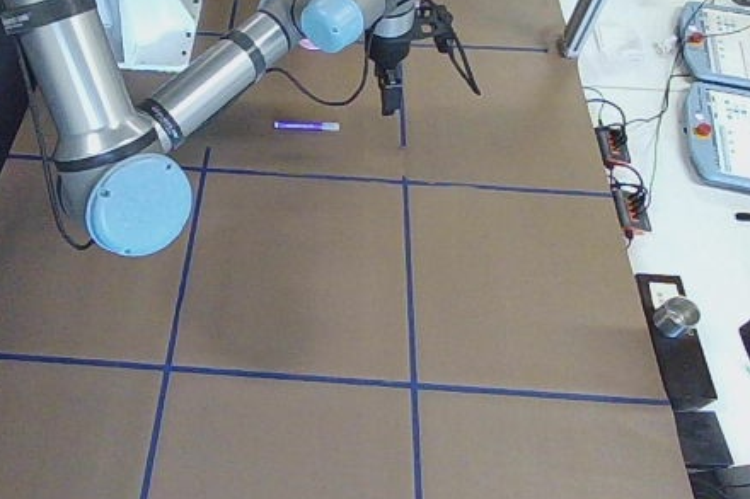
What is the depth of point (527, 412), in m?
0.982
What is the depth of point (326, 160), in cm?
126.8
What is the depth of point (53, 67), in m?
0.631
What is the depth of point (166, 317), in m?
1.076
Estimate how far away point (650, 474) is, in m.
0.931
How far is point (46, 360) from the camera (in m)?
1.031
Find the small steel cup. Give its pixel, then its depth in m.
(675, 315), 1.087 m
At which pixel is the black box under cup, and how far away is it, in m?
(684, 363), 1.066 m
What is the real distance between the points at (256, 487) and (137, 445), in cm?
19.3
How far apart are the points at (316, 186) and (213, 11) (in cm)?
58.1
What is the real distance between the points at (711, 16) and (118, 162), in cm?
168.3
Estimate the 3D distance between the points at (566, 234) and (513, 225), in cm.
9.6
